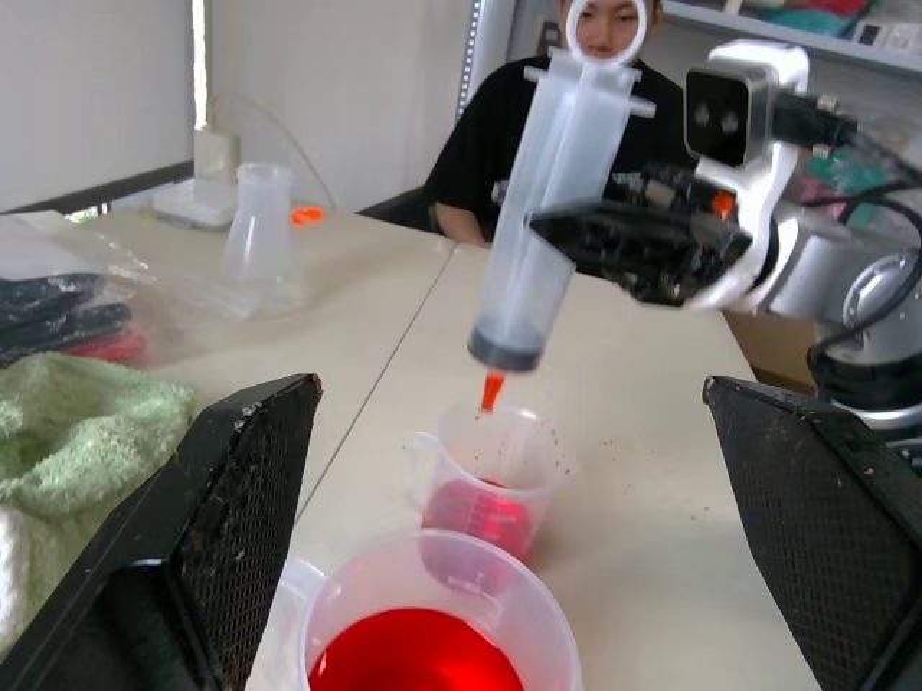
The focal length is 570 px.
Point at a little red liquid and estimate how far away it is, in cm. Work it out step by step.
Pixel: (463, 507)
Edge pixels: (429, 499), (530, 533)
Span in pixels = √((530 − 429)² + (533 − 499)²) = 107 px
Actual span ≈ 5.8 cm
Distance = focal length × actual span / span in pixels = 570 × 5.8 / 107 = 30.9 cm
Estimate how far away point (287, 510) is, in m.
0.084
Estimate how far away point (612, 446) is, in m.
0.477
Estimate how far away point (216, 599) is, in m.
0.062
